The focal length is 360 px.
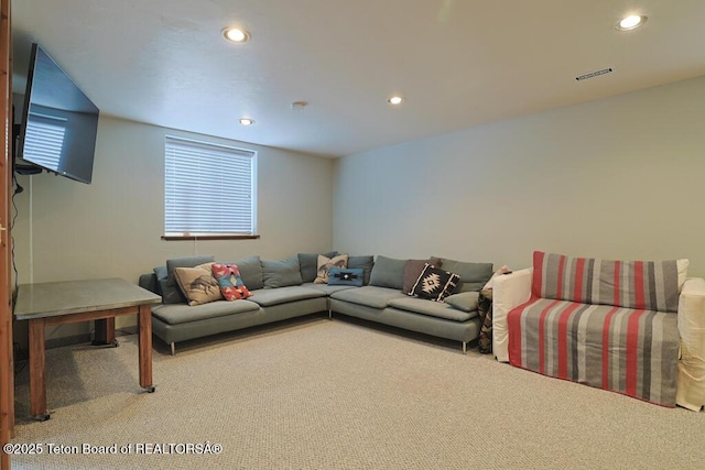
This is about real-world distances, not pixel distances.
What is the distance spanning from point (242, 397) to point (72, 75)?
2.78 meters

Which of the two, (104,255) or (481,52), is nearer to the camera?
(481,52)

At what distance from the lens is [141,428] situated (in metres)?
2.10

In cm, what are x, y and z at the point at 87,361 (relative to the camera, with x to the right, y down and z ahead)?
(-231, 110, 314)

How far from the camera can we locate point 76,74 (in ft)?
9.12

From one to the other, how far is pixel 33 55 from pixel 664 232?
4.88 metres

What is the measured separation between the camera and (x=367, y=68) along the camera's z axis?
2729 millimetres

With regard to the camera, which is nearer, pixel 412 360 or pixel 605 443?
pixel 605 443

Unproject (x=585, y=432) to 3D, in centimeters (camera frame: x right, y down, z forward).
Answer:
(133, 113, 206)

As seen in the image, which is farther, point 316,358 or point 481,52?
point 316,358

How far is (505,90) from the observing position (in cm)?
315

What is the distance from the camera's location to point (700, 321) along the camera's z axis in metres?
2.33

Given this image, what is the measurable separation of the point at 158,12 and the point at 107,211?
2.57 meters

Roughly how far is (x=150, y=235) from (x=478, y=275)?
3757 mm

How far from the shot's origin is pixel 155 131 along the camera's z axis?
417cm

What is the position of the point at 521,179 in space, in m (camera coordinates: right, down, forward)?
(1.84, -0.60, 3.92)

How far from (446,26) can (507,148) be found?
2196 millimetres

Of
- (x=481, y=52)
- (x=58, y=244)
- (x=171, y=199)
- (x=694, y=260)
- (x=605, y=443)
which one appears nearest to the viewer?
(x=605, y=443)

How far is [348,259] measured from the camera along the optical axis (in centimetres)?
526

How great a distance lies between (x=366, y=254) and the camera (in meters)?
5.56

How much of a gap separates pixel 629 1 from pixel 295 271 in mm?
4214

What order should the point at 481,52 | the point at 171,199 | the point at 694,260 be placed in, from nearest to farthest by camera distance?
1. the point at 481,52
2. the point at 694,260
3. the point at 171,199

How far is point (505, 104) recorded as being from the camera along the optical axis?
3486 mm
